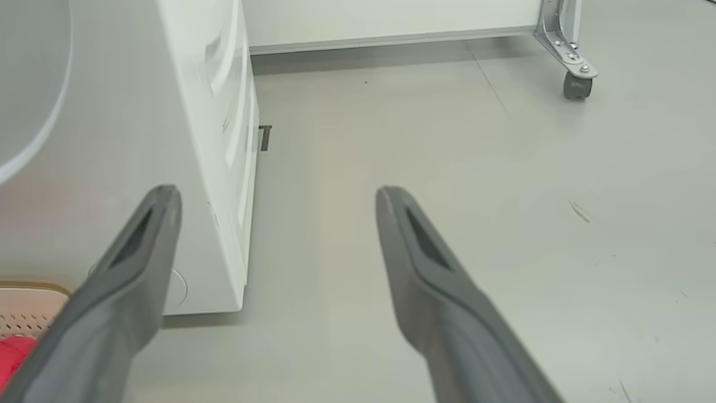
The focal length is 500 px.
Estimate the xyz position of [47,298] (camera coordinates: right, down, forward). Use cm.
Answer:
(-31.3, 9.9, 46.0)

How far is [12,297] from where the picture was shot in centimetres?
46.0

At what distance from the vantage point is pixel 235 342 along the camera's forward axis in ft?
1.910

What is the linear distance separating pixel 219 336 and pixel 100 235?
19.7 centimetres

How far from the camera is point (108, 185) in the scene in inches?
16.95

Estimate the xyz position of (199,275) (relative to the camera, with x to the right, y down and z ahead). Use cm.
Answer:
(-17.2, 7.9, 52.7)

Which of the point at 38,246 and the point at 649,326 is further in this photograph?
the point at 649,326

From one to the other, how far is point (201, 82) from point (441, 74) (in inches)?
28.64

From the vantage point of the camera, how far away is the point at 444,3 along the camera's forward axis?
99.4 centimetres

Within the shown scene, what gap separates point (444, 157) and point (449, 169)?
3.4 centimetres

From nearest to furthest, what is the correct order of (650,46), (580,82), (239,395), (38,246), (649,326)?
1. (38,246)
2. (239,395)
3. (649,326)
4. (580,82)
5. (650,46)

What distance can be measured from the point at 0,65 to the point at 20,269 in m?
0.236

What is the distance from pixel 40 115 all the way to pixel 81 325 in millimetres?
406

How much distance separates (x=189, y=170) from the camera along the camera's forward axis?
1.423 feet

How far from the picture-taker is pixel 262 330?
23.54 inches

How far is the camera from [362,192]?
2.605ft

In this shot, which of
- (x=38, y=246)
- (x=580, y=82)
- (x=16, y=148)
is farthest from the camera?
(x=580, y=82)

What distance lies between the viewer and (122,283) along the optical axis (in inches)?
3.04

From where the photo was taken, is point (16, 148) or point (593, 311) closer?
point (16, 148)

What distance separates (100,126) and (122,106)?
3.0cm

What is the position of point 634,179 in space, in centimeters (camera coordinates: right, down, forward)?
(39.9, -3.5, 82.3)

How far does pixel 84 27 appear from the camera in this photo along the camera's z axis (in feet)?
1.098

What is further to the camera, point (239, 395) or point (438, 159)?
point (438, 159)
